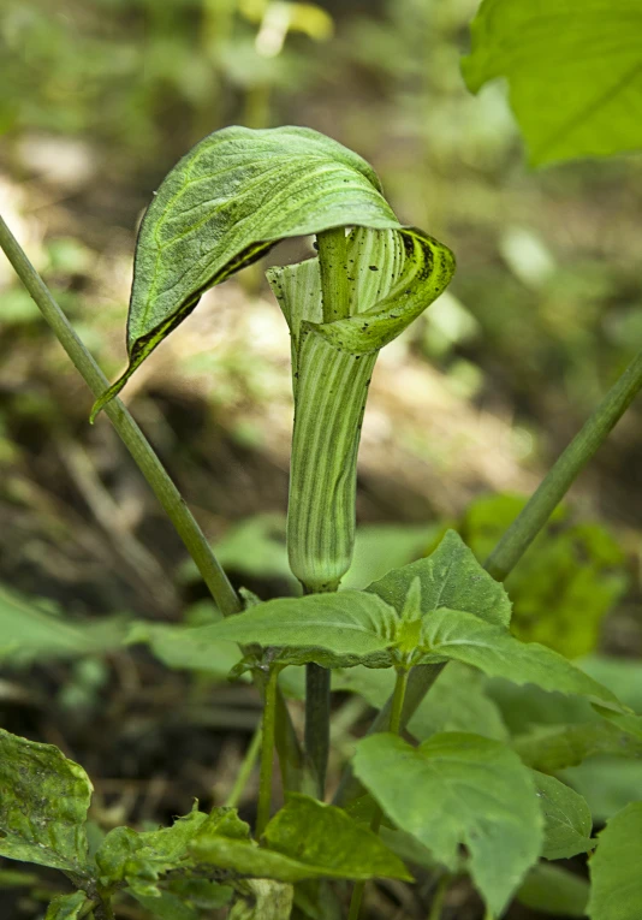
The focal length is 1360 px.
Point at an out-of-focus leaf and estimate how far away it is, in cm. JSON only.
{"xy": [299, 846], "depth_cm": 27.3}
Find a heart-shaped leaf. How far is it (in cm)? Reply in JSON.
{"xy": [458, 805], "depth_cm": 24.7}
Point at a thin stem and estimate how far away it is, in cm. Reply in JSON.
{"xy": [267, 753], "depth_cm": 30.3}
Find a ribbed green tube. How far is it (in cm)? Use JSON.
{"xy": [326, 462], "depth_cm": 31.4}
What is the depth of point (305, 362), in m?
0.31
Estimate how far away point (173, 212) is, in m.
0.28
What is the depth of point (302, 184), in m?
0.27
